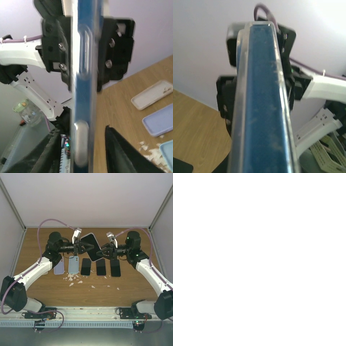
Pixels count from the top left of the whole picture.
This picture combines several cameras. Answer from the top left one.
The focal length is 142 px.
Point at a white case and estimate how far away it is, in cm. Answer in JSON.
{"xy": [154, 94], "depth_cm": 53.3}
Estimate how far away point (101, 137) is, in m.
0.53
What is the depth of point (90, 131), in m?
0.06
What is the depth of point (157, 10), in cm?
61.9
